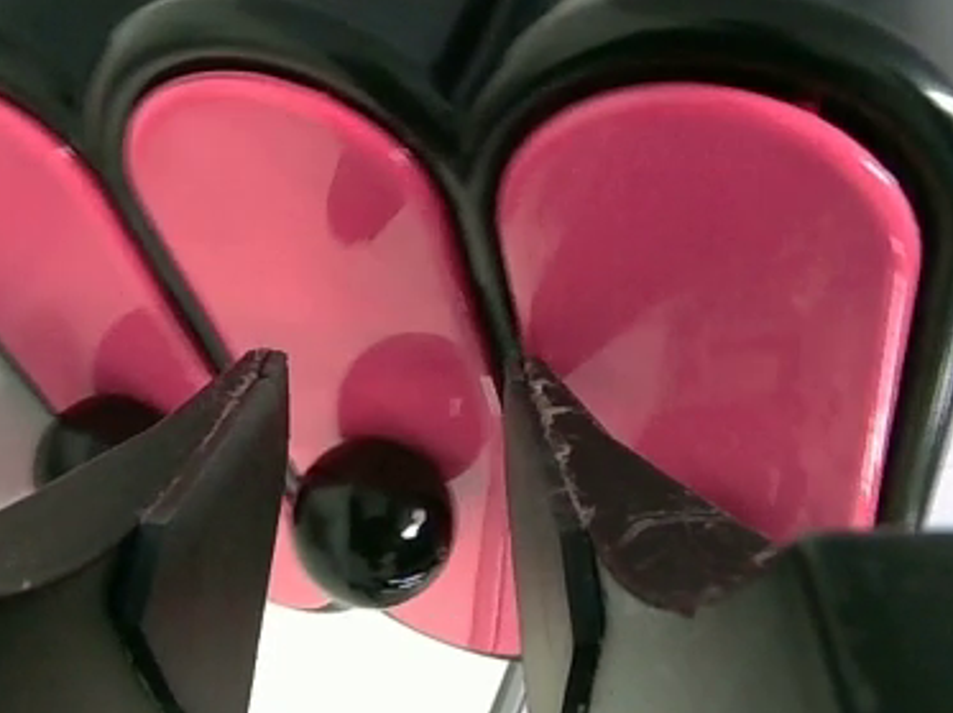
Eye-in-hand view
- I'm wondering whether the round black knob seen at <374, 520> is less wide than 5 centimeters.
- Yes
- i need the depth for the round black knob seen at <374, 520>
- Its depth is about 17.2 centimeters.
